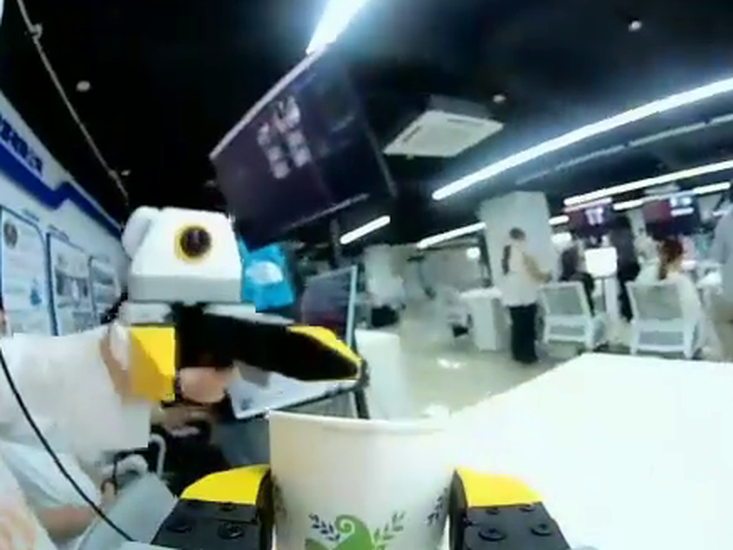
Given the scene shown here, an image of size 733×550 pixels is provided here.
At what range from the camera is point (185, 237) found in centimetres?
20.4

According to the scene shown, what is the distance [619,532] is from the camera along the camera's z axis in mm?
267

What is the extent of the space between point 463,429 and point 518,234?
290.6 cm

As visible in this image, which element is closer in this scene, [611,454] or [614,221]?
[611,454]

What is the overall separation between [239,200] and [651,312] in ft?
8.180

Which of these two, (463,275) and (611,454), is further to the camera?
(463,275)

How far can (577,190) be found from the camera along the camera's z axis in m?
4.733

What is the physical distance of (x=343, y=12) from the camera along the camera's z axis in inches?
59.24

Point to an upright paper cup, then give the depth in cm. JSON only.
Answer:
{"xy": [362, 547], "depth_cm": 7.9}

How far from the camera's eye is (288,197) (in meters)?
0.811

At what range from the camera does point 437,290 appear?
5.266 meters

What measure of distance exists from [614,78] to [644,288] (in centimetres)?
213.3

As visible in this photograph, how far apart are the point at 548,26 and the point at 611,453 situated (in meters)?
2.799

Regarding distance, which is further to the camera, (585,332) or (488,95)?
(488,95)

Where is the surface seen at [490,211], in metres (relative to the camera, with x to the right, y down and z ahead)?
(1.932, -1.019, 5.287)

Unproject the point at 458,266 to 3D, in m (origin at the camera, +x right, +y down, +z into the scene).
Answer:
(1.373, -0.136, 5.217)

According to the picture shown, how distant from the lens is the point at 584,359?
997 mm

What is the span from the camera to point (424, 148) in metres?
3.397
